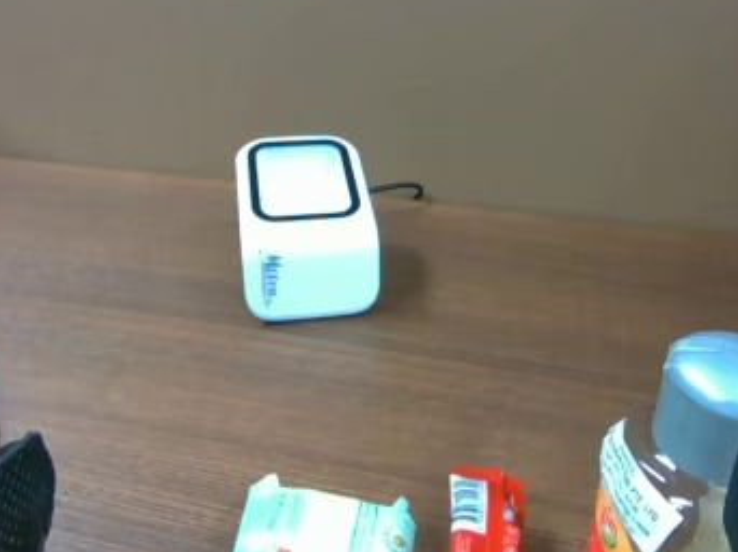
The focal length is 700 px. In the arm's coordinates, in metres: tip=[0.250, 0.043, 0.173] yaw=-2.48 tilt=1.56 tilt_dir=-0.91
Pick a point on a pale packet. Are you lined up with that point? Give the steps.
Pale packet: pixel (322, 544)
Spot straight below the gripper: below the image
Offset right in the image ≈ -0.021 m
Offset up in the image ≈ 0.118 m
Image right, in the arm's axes = (cos(yaw), sin(yaw)) = (cos(-2.48), sin(-2.48)) = (-0.789, -0.614)
Image up, in the arm's axes = (-sin(yaw), cos(yaw)) = (0.614, -0.789)
Move = offset right * image right + offset up * image up = -0.021 * (-0.789, -0.614) + 0.118 * (0.614, -0.789) = (0.089, -0.080) m
New position = tip + move = (0.250, 0.043) + (0.089, -0.080) = (0.339, -0.037) m
Distance to move = sqrt(0.089^2 + (-0.080)^2) = 0.120 m
Lined up (within 0.02 m)? 0.120 >= 0.02, so no
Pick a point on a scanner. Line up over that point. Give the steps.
Scanner: pixel (305, 229)
Spot straight below the gripper: below the image
Offset right in the image ≈ -0.053 m
Offset up in the image ≈ 0.336 m
Image right, in the arm's axes = (cos(yaw), sin(yaw)) = (cos(-2.48), sin(-2.48)) = (-0.789, -0.614)
Image up, in the arm's axes = (-sin(yaw), cos(yaw)) = (0.614, -0.789)
Move = offset right * image right + offset up * image up = -0.053 * (-0.789, -0.614) + 0.336 * (0.614, -0.789) = (0.248, -0.233) m
New position = tip + move = (0.250, 0.043) + (0.248, -0.233) = (0.498, -0.190) m
Distance to move = sqrt(0.248^2 + (-0.233)^2) = 0.340 m
Lined up before the move (within 0.02 m)? 0.340 >= 0.02, so no
